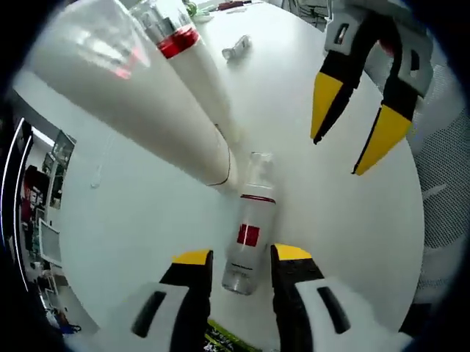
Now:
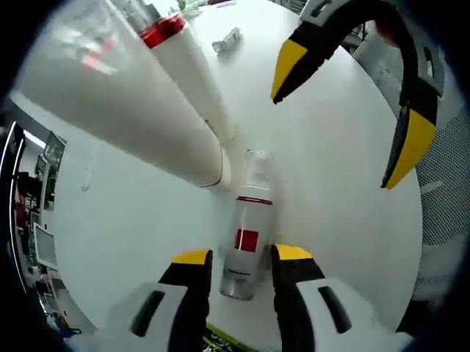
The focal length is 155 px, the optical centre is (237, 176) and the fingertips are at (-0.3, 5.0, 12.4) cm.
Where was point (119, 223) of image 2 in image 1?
[125, 220]
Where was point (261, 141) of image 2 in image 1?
[267, 144]
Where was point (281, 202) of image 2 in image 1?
[284, 202]
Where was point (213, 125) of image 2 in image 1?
[222, 128]
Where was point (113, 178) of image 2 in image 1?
[122, 177]
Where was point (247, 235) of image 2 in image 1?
[250, 231]
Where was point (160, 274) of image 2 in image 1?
[162, 274]
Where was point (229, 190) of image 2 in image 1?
[235, 190]
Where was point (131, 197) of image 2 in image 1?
[140, 195]
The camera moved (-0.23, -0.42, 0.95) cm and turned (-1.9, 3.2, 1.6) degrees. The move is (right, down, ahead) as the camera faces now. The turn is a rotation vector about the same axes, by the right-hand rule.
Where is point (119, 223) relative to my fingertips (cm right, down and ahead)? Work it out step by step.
Match in image 1: (125, 220)
Lens distortion: too large to triangulate
Depth by eye ~ 16.7 cm
Right of the camera ~ -17.0 cm
Down from the camera ~ 6.8 cm
Offset = (right, down, depth) - fingertips = (-17.0, 6.8, 16.7) - (-0.3, 5.0, 12.4) = (-16.7, 1.8, 4.3) cm
Is that point where the fingertips would close? no
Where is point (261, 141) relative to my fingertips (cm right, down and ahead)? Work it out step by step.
Match in image 1: (267, 144)
Lens distortion: small
With the camera's turn undone = (267, 144) rotated by (1.9, -3.2, -1.6) degrees = (257, 138)
Shift in x = 257 - 261 = -4 px, too small to triangulate
Depth by eye ~ 15.3 cm
Right of the camera = (x - centre x) * depth / focal length = (261 - 237) * 15.3 / 155 = 2.4 cm
Down from the camera = (y - centre y) * depth / focal length = (141 - 176) * 15.3 / 155 = -3.5 cm
Offset = (right, down, depth) - fingertips = (2.4, -3.5, 15.3) - (-0.3, 5.0, 12.4) = (2.7, -8.5, 2.9) cm
Is that point where the fingertips would close? no
